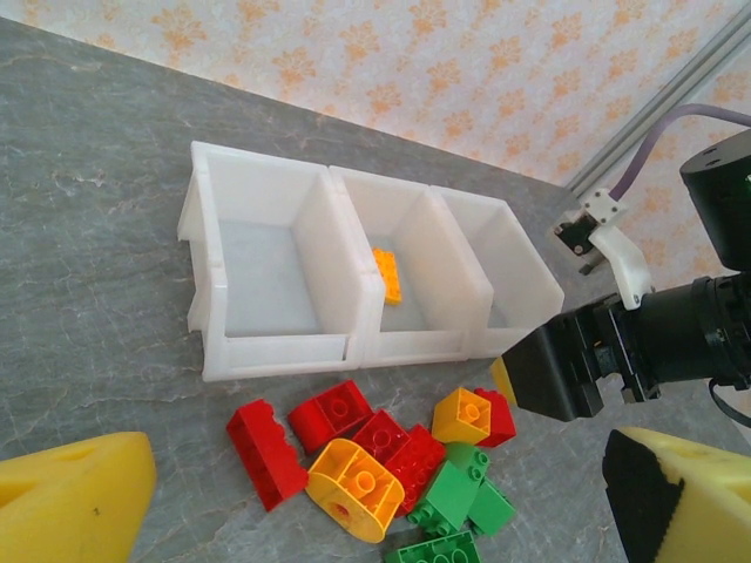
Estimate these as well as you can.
**Question:** From this camera angle, which side of the red lego at (270, 458) should you search to find the green brick at (491, 510): left or right?
**Answer:** Right

**Question:** Which horizontal direction in the camera image points from the red lego at (270, 458) toward the green brick at (491, 510): left or right?
**Answer:** Right

